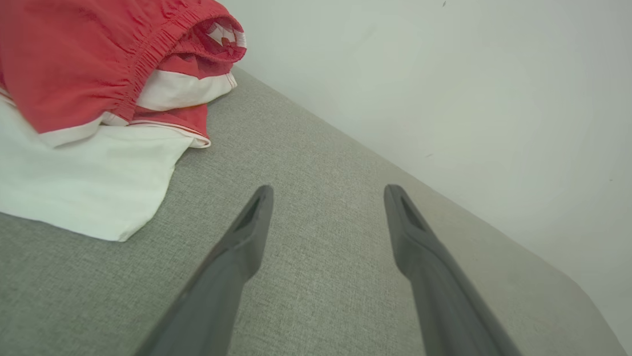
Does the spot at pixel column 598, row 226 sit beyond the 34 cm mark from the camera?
yes
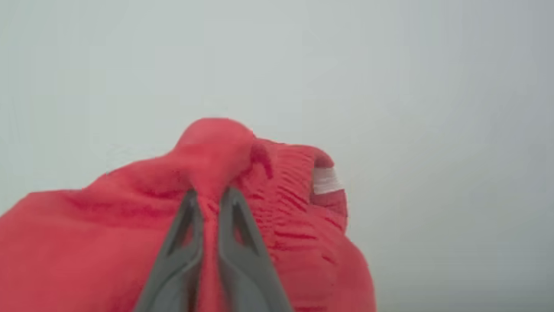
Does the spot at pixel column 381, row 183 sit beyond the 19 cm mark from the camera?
yes
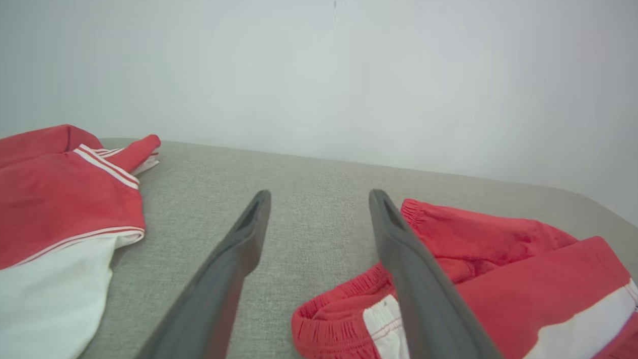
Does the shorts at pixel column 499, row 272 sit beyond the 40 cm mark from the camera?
no
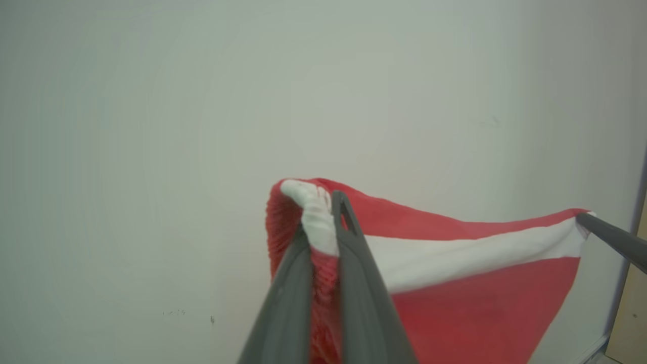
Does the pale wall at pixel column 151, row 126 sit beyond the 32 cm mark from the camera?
no
